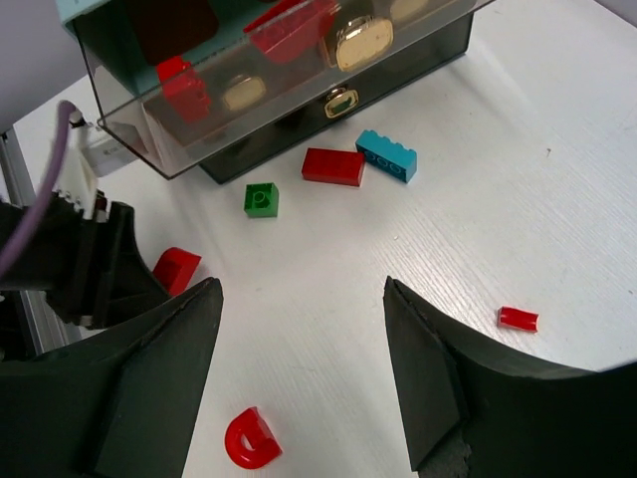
side offset the red lego at (x=332, y=166): 2cm right
the green lego at (x=262, y=196) lateral side: Left
gap fingertips the cyan lego at (x=390, y=156): 28cm
